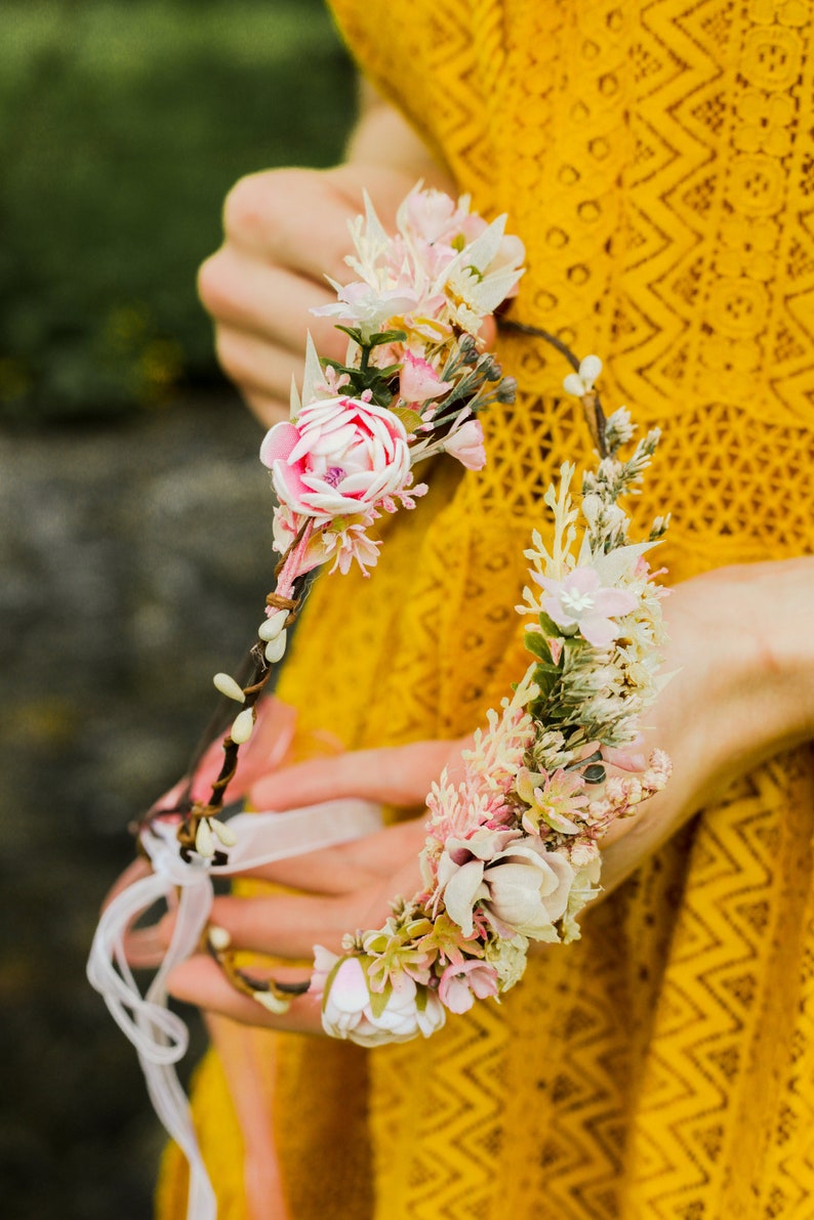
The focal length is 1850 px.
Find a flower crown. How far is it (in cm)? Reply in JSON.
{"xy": [520, 751], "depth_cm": 51.3}
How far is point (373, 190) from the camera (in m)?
0.729
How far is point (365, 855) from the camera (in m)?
0.648
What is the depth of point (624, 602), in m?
0.487
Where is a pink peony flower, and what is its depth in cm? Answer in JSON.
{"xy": [337, 458], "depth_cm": 47.9}
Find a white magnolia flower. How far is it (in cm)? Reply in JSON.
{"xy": [359, 1009], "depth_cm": 53.0}
